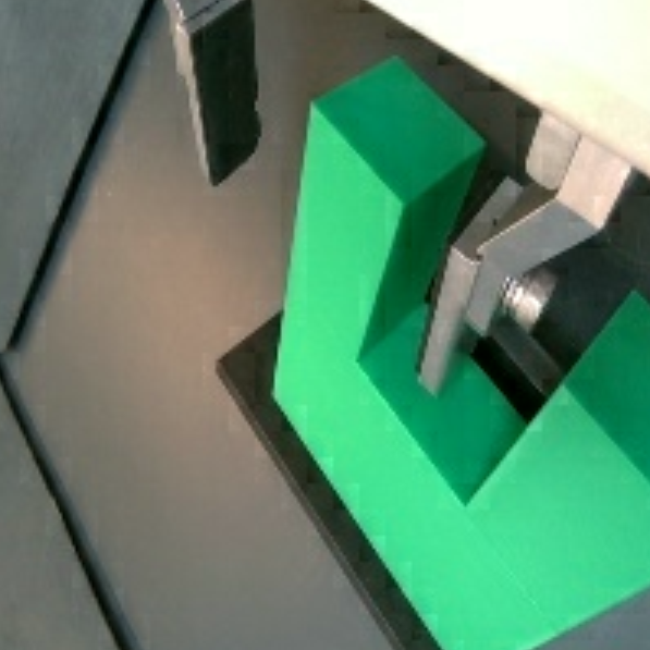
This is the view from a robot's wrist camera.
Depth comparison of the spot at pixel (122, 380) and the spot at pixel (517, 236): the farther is the spot at pixel (122, 380).
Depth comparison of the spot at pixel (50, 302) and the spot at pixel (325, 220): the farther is the spot at pixel (50, 302).
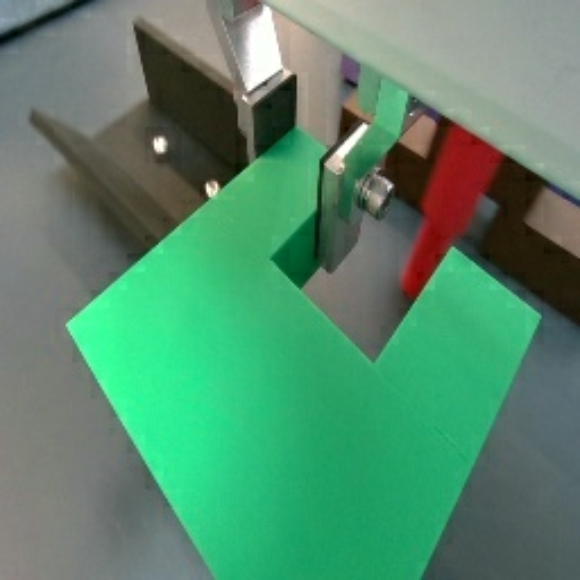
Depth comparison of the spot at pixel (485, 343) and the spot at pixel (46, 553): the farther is the spot at pixel (46, 553).
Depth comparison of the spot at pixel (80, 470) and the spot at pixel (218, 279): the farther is the spot at pixel (80, 470).
